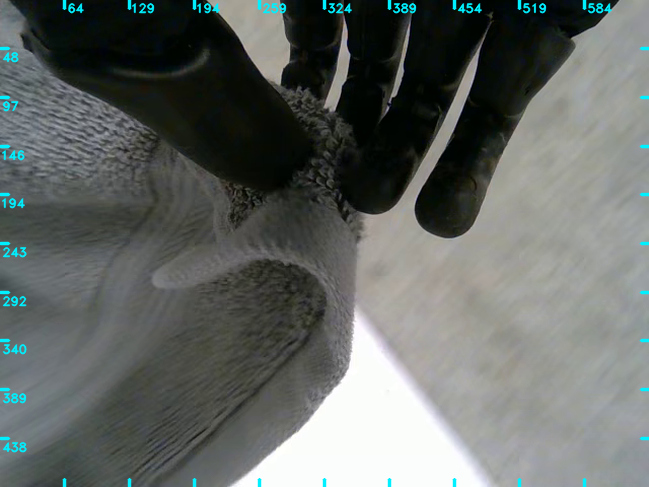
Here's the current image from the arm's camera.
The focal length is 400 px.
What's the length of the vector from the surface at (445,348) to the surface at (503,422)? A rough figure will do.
Estimated: 13 cm.
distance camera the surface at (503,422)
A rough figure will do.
Looks like 56 cm.
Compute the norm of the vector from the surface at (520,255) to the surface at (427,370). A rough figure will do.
Just about 22 cm.
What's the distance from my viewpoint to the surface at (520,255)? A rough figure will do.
53 cm or so.
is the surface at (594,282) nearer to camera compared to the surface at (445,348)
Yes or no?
Yes.
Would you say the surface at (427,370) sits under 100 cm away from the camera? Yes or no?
Yes.
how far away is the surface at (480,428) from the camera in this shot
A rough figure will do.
Approximately 58 cm.
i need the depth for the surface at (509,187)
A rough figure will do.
53 cm.
